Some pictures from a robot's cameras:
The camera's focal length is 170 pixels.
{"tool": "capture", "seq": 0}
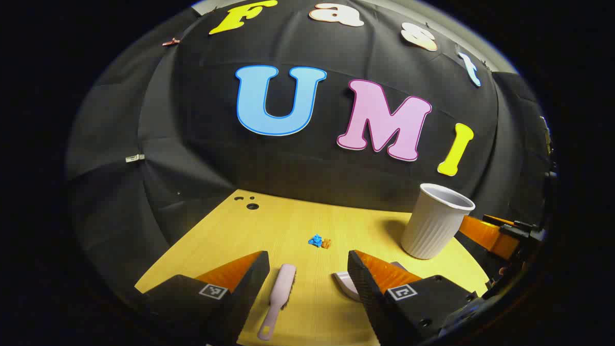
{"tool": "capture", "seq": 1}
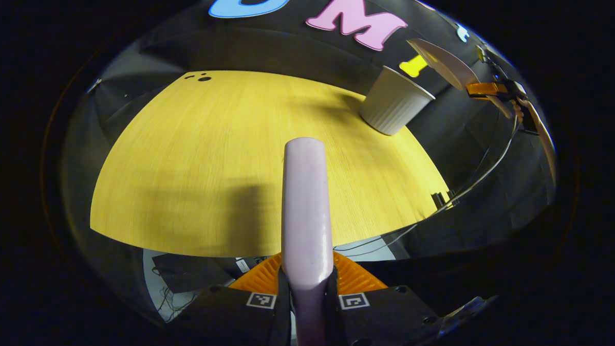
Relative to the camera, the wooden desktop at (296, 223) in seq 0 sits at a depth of 23 in.
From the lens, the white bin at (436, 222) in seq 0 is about 13 in away.
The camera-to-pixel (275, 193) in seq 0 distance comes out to 29 in.
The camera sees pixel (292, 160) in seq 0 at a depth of 25 in.
